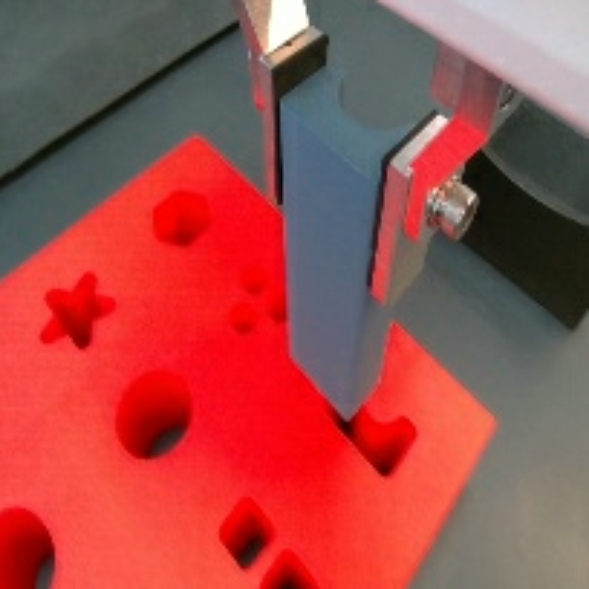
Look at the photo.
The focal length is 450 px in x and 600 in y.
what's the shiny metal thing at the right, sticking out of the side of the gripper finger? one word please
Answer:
screw
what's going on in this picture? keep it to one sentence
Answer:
a gripper is holding a blue-grey block with a curved notch over a red board that has holes of different shapes cut into it.
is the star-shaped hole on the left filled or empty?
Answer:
the star-shaped hole is empty.
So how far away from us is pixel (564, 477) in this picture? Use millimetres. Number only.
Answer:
250
